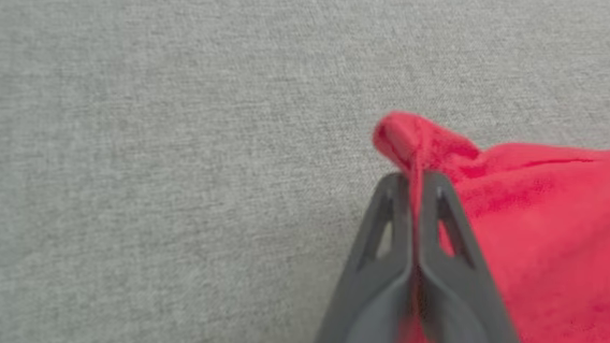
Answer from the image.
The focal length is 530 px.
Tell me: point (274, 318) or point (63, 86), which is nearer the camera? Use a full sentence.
Checking point (274, 318) against point (63, 86), the one with less depth is point (274, 318).
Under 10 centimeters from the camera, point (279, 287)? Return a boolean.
False
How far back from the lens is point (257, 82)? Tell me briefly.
Judging by eye, point (257, 82) is 18.5 centimeters from the camera.
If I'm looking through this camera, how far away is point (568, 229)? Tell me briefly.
The z-distance from the camera to point (568, 229) is 14.7 centimeters.
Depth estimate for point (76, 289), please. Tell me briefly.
The z-distance from the camera to point (76, 289) is 14.5 centimeters.
